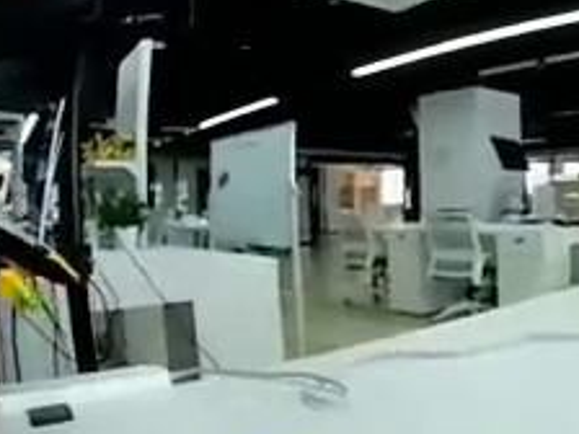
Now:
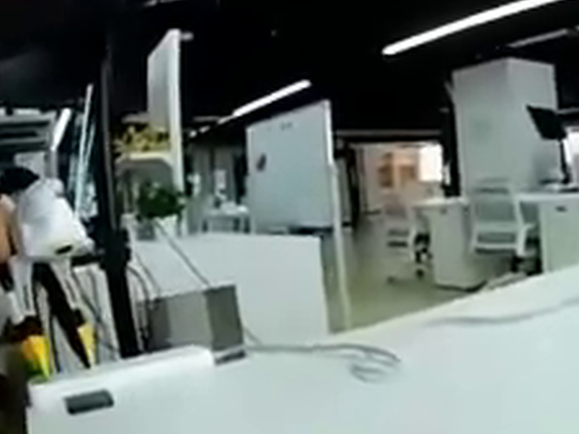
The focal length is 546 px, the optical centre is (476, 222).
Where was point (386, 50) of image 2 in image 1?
[355, 72]
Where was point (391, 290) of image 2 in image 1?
[347, 313]
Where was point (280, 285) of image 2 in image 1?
[237, 304]
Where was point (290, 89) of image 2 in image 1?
[258, 104]
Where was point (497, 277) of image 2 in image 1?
[453, 305]
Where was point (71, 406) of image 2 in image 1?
[32, 418]
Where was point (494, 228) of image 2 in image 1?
[452, 256]
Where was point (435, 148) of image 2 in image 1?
[397, 171]
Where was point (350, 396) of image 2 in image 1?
[305, 423]
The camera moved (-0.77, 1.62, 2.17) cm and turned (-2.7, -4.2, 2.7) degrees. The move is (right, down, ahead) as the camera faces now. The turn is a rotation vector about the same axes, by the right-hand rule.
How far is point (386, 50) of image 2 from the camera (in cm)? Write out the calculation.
Same point in image 1: (355, 72)
Lens distortion: too large to triangulate
Estimated depth ≈ 497.7 cm
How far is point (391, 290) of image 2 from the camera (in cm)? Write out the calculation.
Same point in image 1: (347, 313)
Lens distortion: small
Without the rotation = (347, 313) rotated by (2.7, 4.2, -2.7) degrees = (393, 291)
Shift in x = 393 − 391 = 2 px, too small to triangulate
Estimated depth ≈ 474.8 cm
